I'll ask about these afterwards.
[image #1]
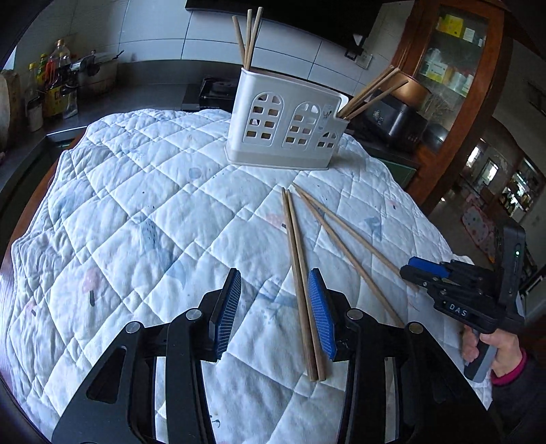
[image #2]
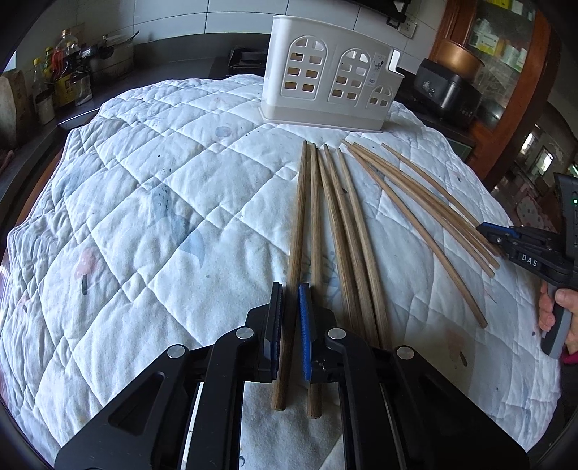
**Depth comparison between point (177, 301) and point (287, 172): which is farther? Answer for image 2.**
point (287, 172)

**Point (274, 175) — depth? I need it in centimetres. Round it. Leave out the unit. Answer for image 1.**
32

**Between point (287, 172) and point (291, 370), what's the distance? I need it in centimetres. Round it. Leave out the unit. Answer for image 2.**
16

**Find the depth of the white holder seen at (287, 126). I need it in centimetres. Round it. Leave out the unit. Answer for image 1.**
29

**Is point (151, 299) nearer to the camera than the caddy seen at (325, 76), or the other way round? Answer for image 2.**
point (151, 299)

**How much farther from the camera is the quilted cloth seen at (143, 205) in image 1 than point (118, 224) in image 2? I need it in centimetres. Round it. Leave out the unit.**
8

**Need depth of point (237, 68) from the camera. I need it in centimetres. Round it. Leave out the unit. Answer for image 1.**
79

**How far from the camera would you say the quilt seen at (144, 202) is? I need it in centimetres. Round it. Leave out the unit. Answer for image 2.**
15

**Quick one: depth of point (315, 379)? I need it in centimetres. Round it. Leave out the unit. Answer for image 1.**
13

